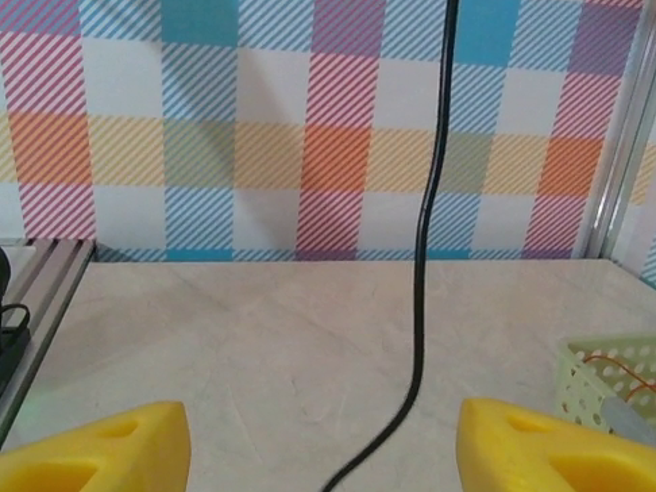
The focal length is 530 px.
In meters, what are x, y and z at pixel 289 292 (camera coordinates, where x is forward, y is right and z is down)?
(0.595, -0.043, 0.052)

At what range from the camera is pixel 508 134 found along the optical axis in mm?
727

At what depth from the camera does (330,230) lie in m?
0.733

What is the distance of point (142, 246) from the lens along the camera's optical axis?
2.270ft

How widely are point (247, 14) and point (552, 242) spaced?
554mm

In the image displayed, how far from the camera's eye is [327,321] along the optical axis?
21.69 inches

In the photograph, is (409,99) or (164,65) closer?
(164,65)

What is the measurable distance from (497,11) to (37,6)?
1.758 ft

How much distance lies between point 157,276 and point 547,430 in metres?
0.573

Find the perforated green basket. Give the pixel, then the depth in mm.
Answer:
[605,350], 408 mm

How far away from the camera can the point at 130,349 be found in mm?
474

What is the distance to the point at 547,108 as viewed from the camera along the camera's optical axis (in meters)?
0.723

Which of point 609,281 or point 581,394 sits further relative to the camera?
point 609,281

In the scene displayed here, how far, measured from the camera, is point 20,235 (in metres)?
0.656

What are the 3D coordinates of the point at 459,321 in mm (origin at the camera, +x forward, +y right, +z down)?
(573, 140, 80)

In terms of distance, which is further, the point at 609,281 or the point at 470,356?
the point at 609,281

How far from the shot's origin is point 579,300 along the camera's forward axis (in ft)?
2.108

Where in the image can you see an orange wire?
[637,377]

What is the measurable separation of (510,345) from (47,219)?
56.2 centimetres
